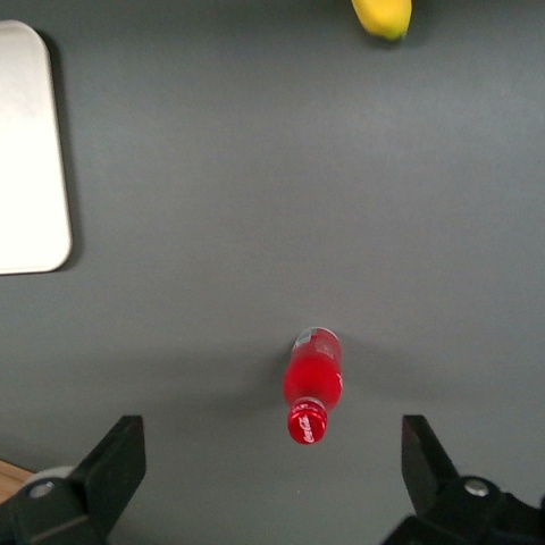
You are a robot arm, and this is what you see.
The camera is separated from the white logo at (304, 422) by 31.5 cm.
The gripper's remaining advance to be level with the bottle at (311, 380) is 19.8 cm.
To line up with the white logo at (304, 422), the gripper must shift right.
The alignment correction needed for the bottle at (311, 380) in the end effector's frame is 2.2 cm to the right and 6.1 cm down.
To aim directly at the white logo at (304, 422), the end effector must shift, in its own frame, down.
